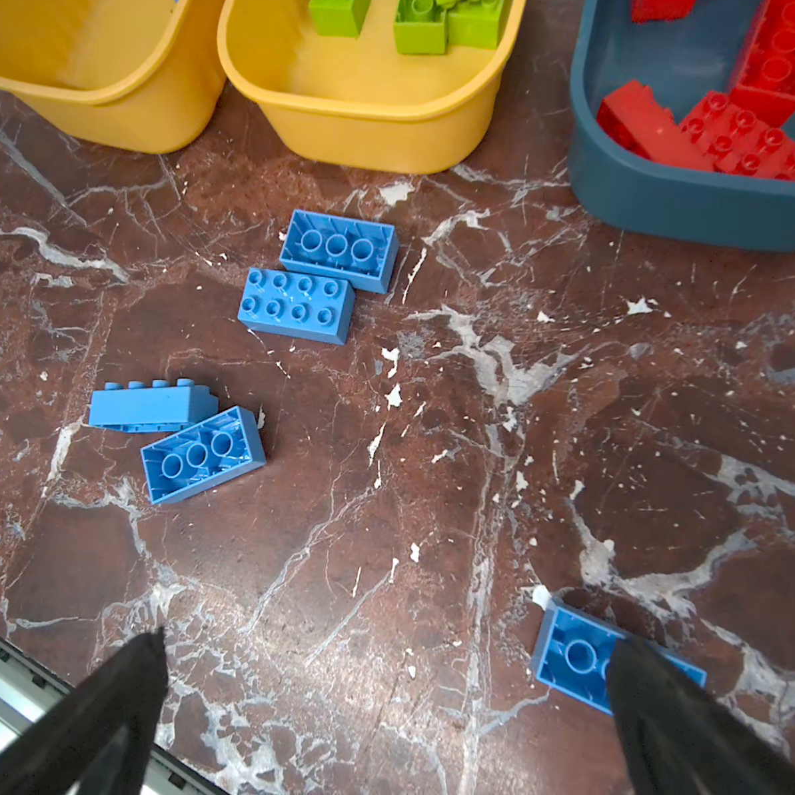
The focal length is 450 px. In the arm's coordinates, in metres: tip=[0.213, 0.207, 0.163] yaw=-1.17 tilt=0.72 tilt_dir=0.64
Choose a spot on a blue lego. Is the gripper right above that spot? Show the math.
Blue lego: pixel (577, 640)
Where the gripper would land: (435, 564)
Error right in the picture ≈ 0.066 m
Error up in the picture ≈ -0.027 m
Picture right, in the arm's axes = (cos(yaw), sin(yaw)) = (cos(-1.17), sin(-1.17)) = (0.390, -0.921)
Picture up, in the arm's axes = (-sin(yaw), cos(yaw)) = (0.921, 0.390)
Move = error right × picture right + error up × picture up = 0.066 × (0.390, -0.921) + (-0.027) × (0.921, 0.390) = (0.001, -0.071) m
Goal = tip + move = (0.213, 0.207) + (0.001, -0.071) = (0.214, 0.136) m
Length of the move = √(0.001² + (-0.071)²) = 0.071 m
Lined up (within 0.02 m)? 0.071 ≥ 0.02, so no
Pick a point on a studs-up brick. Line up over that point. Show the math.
Studs-up brick: pixel (137, 407)
Where the gripper would land: (435, 564)
Error right in the picture ≈ -0.164 m
Error up in the picture ≈ 0.082 m
Picture right, in the arm's axes = (cos(yaw), sin(yaw)) = (cos(-1.17), sin(-1.17)) = (0.390, -0.921)
Picture up, in the arm's axes = (-sin(yaw), cos(yaw)) = (0.921, 0.390)
Move = error right × picture right + error up × picture up = -0.164 × (0.390, -0.921) + 0.082 × (0.921, 0.390) = (0.012, 0.183) m
Goal = tip + move = (0.213, 0.207) + (0.012, 0.183) = (0.225, 0.390) m
Length of the move = √(0.012² + 0.183²) = 0.183 m
Lined up before moving (within 0.02 m)? 0.183 ≥ 0.02, so no
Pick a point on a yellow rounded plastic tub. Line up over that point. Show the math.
Yellow rounded plastic tub: pixel (110, 63)
Where the gripper would land: (435, 564)
Error right in the picture ≈ -0.236 m
Error up in the picture ≈ 0.343 m
Picture right, in the arm's axes = (cos(yaw), sin(yaw)) = (cos(-1.17), sin(-1.17)) = (0.390, -0.921)
Picture up, in the arm's axes = (-sin(yaw), cos(yaw)) = (0.921, 0.390)
Move = error right × picture right + error up × picture up = -0.236 × (0.390, -0.921) + 0.343 × (0.921, 0.390) = (0.224, 0.351) m
Goal = tip + move = (0.213, 0.207) + (0.224, 0.351) = (0.437, 0.558) m
Length of the move = √(0.224² + 0.351²) = 0.416 m
Lined up before moving (within 0.02 m)? 0.416 ≥ 0.02, so no
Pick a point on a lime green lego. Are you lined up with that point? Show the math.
Lime green lego: pixel (332, 24)
Where the gripper would land: (435, 564)
Error right in the picture ≈ -0.056 m
Error up in the picture ≈ 0.329 m
Picture right, in the arm's axes = (cos(yaw), sin(yaw)) = (cos(-1.17), sin(-1.17)) = (0.390, -0.921)
Picture up, in the arm's axes = (-sin(yaw), cos(yaw)) = (0.921, 0.390)
Move = error right × picture right + error up × picture up = -0.056 × (0.390, -0.921) + 0.329 × (0.921, 0.390) = (0.281, 0.180) m
Goal = tip + move = (0.213, 0.207) + (0.281, 0.180) = (0.494, 0.387) m
Length of the move = √(0.281² + 0.180²) = 0.334 m
Lined up (within 0.02 m)? 0.334 ≥ 0.02, so no
